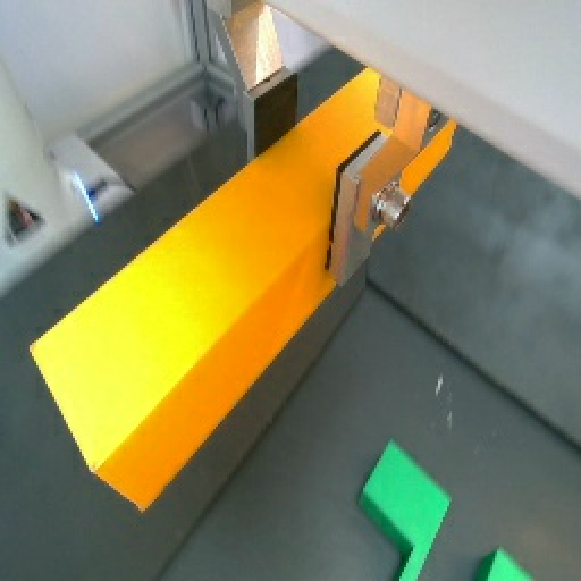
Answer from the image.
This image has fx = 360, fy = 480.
What is the depth separation between the spot at column 116, row 409 and the spot at column 373, row 464, the farther of the two?
Options: 24.4 centimeters | 14.0 centimeters | 8.0 centimeters
24.4 centimeters
which is nearer, the spot at column 382, row 194 or the spot at column 255, row 189
Options: the spot at column 255, row 189 | the spot at column 382, row 194
the spot at column 382, row 194
How much distance separates the camera from the spot at column 219, row 382?
Options: 3.5 centimeters | 12.3 centimeters | 1.9 centimeters | 6.6 centimeters
12.3 centimeters
Figure out whether the spot at column 278, row 475 or the spot at column 305, row 139 is nearer the camera.
Options: the spot at column 278, row 475 | the spot at column 305, row 139
the spot at column 305, row 139
distance the spot at column 373, row 464 and the spot at column 219, row 382
Options: 26.8 centimeters | 48.3 centimeters
26.8 centimeters
how far the spot at column 116, row 409 from the spot at column 255, row 189
Options: 3.7 centimeters | 7.8 centimeters
7.8 centimeters
